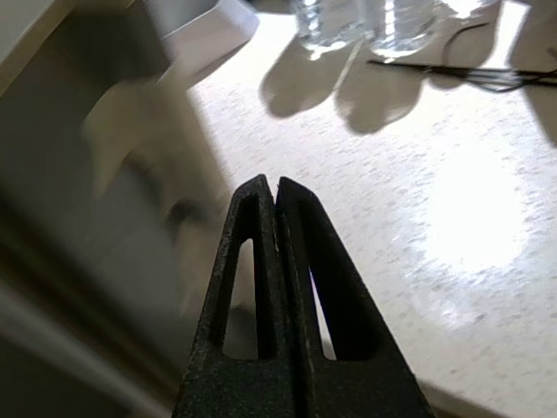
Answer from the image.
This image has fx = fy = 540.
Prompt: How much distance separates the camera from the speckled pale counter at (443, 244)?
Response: 424 millimeters

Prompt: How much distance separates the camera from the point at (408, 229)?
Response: 437 millimeters

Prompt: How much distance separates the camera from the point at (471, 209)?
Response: 437 millimeters

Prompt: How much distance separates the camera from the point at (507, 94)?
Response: 496 millimeters

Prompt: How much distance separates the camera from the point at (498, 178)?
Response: 448 millimeters

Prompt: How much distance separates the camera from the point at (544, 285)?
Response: 392 millimeters

